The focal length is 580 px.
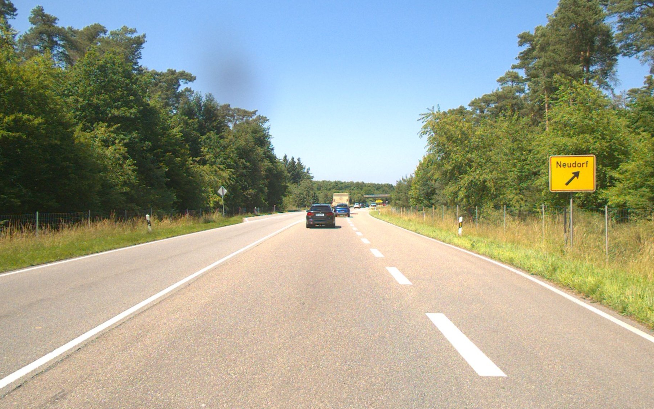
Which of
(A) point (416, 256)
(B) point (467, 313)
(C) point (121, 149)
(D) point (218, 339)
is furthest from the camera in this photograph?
(C) point (121, 149)

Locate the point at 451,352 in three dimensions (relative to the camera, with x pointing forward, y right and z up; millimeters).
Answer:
(6003, 1287, -1457)

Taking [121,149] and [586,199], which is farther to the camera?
[586,199]

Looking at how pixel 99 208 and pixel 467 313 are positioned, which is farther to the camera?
pixel 99 208

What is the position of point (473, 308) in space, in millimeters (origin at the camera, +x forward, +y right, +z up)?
(8594, 2172, -1466)

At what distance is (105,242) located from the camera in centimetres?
1978

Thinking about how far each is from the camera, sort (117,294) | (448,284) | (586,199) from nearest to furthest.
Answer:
(117,294) → (448,284) → (586,199)

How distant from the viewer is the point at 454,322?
24.8 ft

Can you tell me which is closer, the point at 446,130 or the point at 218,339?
the point at 218,339

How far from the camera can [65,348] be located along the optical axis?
6147 mm

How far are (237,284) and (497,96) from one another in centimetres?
6773

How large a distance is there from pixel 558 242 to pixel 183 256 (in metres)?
11.0

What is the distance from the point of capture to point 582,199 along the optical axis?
39.6 metres

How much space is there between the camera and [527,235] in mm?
20644

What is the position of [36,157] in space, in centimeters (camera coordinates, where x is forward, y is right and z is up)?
(2634, -1303, 201)

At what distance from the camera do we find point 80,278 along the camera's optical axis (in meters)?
11.6

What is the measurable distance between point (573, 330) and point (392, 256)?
10.0 metres

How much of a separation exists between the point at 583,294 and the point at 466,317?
333cm

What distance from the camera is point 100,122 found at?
41.9 metres

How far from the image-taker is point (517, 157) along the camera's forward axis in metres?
48.7

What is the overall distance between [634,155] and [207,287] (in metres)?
31.2

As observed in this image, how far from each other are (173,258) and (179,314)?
820 centimetres

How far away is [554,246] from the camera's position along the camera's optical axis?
1744cm
